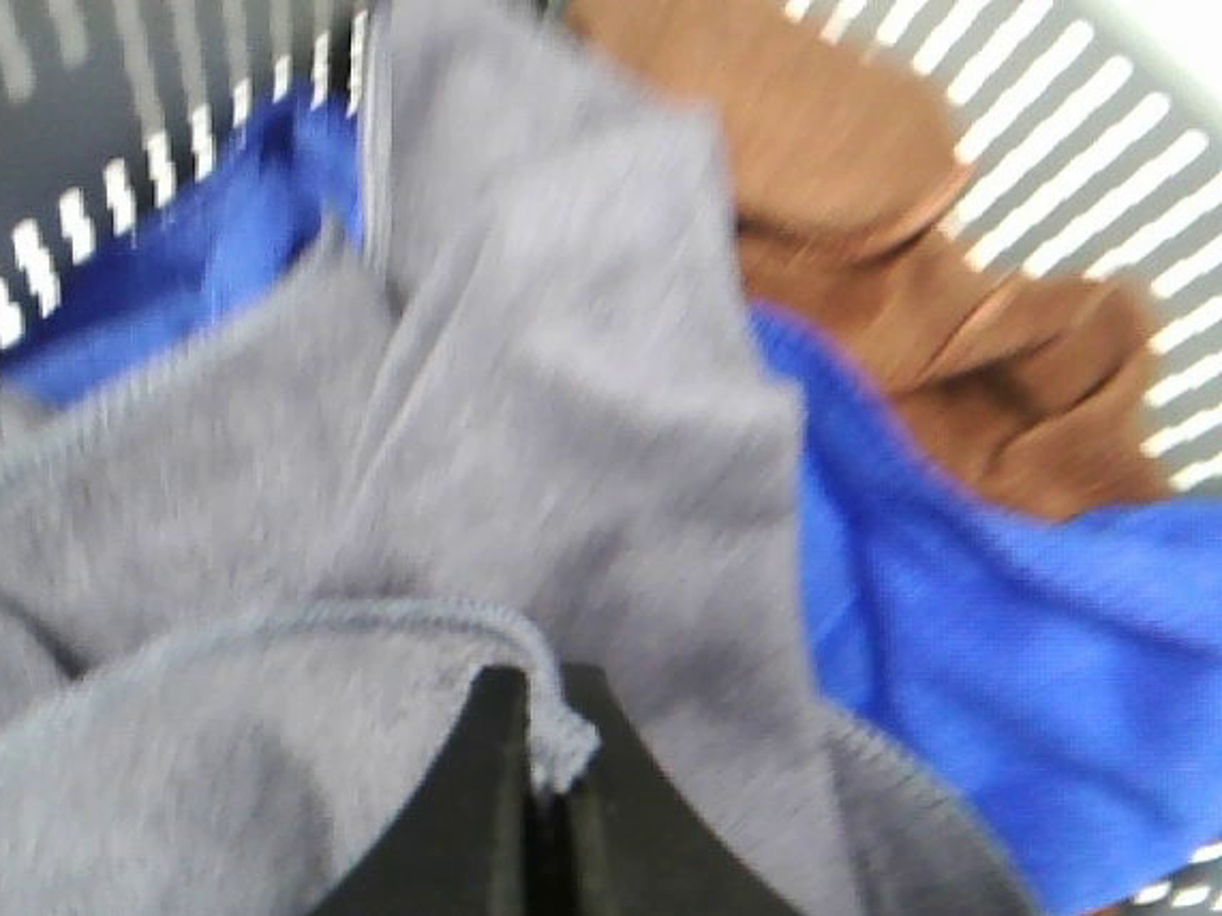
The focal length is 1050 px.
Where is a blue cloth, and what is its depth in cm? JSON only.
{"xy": [206, 255], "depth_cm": 21.7}
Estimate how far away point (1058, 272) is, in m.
0.24
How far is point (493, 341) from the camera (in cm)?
18.7
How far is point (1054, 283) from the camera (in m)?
0.23
